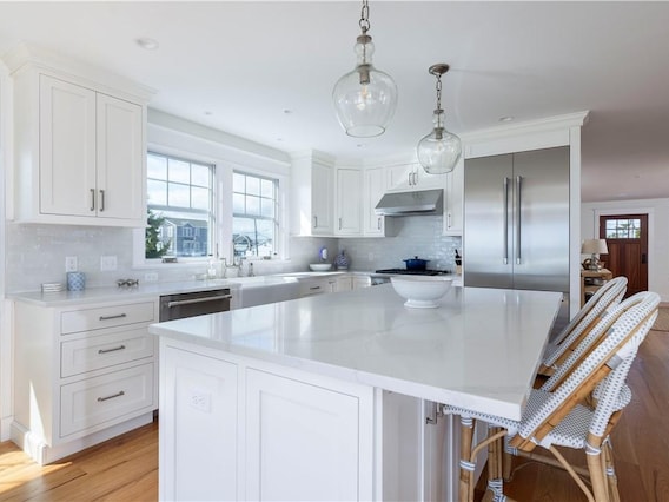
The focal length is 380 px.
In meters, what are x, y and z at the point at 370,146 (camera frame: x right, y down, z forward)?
(0.43, -1.24, 4.56)

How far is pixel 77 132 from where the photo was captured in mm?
2534

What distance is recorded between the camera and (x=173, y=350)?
143cm

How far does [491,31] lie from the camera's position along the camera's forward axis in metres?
2.12

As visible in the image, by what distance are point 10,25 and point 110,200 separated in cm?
109

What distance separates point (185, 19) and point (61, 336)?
1884 millimetres

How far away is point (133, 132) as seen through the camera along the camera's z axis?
2.85 m

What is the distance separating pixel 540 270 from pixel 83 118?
387 cm

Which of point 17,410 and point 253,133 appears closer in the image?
point 17,410

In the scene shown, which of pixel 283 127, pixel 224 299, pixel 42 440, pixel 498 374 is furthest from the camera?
pixel 283 127

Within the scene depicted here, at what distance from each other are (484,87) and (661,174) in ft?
17.7

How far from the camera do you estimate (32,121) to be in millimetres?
2352

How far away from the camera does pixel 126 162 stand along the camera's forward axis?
9.22 ft

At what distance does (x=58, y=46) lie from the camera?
2279 millimetres

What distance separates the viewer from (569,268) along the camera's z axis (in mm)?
3431

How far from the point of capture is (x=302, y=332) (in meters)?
1.35

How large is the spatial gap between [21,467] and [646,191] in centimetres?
1027

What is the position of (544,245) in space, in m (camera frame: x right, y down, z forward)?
(1.95, -0.05, 3.55)

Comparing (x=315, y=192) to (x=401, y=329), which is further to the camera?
(x=315, y=192)

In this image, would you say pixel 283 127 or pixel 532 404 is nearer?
pixel 532 404

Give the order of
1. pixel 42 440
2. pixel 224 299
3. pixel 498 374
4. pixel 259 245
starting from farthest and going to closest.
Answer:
pixel 259 245
pixel 224 299
pixel 42 440
pixel 498 374

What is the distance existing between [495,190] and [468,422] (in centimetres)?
296

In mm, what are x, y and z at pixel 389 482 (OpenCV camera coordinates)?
(144, 608, 1006)
